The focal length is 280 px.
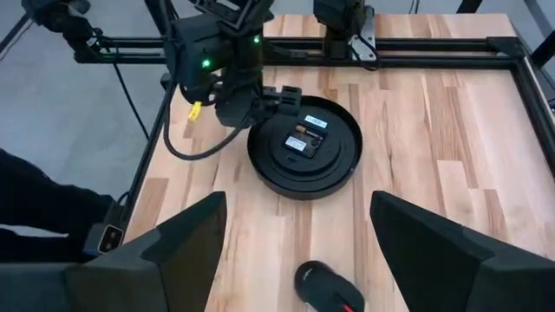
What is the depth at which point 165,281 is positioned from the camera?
0.058 meters

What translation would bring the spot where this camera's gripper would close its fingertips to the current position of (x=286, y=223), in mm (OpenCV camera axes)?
(11, 94, 363)

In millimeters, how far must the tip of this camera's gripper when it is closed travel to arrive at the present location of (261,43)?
299

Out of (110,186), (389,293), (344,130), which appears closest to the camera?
(389,293)

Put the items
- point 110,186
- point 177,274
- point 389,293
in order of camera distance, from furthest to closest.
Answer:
point 110,186, point 389,293, point 177,274

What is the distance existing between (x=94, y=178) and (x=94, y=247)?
1254 mm

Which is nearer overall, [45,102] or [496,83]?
[496,83]

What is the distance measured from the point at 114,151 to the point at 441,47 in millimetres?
1590

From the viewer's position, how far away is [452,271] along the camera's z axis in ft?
0.216

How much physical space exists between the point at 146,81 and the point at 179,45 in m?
1.599

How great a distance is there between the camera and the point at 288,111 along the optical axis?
1.410 feet

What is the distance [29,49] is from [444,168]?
109.60 inches

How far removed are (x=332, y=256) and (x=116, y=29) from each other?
2.378 m

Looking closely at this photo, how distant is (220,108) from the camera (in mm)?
398

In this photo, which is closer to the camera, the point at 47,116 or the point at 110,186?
the point at 110,186

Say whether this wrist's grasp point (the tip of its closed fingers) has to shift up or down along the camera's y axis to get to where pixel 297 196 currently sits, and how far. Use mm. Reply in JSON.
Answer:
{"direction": "down", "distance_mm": 48}

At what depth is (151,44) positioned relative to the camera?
696 millimetres

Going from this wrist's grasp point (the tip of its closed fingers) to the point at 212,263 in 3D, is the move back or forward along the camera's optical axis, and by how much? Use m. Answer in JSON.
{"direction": "back", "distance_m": 0.021}

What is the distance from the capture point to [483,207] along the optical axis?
1.494 feet

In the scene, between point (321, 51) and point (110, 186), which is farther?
point (110, 186)

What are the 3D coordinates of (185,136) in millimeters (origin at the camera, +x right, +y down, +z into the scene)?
(-182, -40, 576)

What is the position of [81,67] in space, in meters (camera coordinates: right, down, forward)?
(-1.332, -0.618, 1.934)

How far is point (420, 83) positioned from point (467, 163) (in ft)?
0.636

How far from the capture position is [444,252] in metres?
0.068

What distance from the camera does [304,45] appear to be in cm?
65.6

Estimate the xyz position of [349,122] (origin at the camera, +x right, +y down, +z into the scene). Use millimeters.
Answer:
(135, -59, 498)

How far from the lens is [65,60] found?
1.987 m
